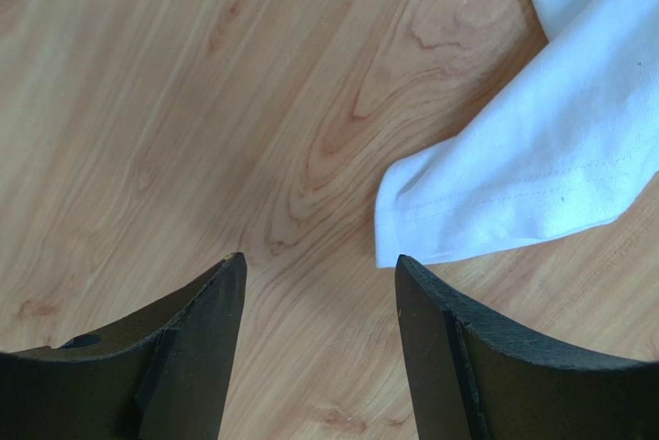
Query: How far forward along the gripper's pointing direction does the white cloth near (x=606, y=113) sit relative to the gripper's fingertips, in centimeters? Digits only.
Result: 3.6
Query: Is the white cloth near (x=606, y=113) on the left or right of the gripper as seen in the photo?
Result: right
